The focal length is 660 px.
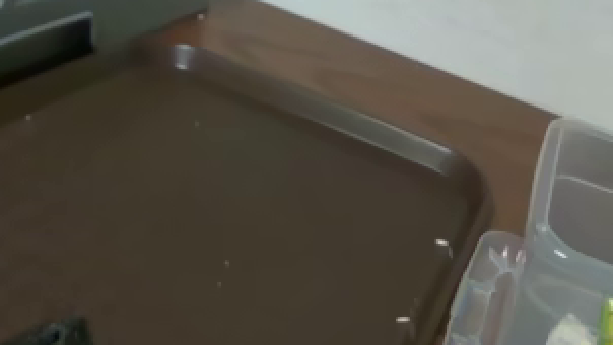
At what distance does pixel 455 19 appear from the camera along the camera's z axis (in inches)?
23.22

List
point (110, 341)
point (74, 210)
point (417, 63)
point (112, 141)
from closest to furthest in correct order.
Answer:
1. point (110, 341)
2. point (74, 210)
3. point (112, 141)
4. point (417, 63)

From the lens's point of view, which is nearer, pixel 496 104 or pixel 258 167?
pixel 258 167

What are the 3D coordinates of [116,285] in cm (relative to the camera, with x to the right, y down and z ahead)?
(-8.8, 5.3, 33.7)

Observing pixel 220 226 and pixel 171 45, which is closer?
pixel 220 226

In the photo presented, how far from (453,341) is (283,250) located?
10.5 centimetres

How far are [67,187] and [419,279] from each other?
201mm

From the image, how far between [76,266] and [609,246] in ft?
0.949

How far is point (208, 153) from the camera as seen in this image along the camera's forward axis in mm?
437

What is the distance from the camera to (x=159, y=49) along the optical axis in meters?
0.525

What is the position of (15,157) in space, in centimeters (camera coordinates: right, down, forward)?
(-16.2, -1.0, 40.3)

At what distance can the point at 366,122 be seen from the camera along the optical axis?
48.1 centimetres

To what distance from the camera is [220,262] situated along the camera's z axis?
35.8 centimetres

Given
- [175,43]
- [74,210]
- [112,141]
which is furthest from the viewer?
[175,43]

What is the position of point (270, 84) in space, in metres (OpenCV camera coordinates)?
(-0.025, -0.067, 0.506)

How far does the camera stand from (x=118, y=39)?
546mm

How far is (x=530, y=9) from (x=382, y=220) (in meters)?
0.271

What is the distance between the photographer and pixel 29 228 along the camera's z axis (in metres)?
0.359

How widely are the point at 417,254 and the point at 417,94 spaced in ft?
0.712

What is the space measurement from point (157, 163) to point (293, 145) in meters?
0.091

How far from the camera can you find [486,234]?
0.394 meters

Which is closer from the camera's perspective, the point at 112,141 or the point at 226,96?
the point at 112,141

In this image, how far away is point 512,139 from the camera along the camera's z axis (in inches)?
20.77
